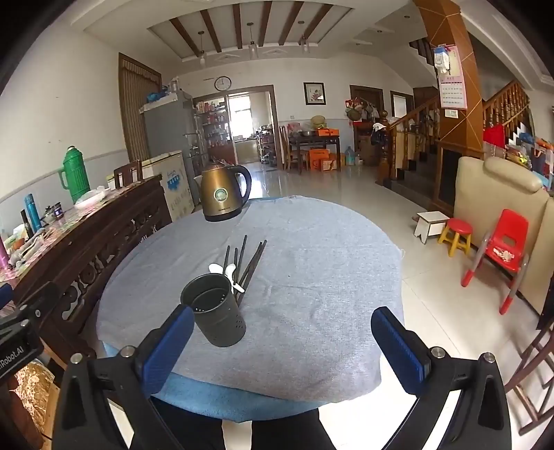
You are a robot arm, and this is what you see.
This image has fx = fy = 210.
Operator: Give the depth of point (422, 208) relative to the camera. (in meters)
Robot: approx. 2.30 m
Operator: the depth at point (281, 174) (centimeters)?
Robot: approx. 464 cm
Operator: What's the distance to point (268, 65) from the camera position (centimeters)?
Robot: approx. 343 cm
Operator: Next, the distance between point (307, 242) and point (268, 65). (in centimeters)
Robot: approx. 483 cm
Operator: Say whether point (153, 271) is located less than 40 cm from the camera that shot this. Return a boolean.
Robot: false
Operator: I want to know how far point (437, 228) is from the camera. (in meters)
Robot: approx. 1.50 m
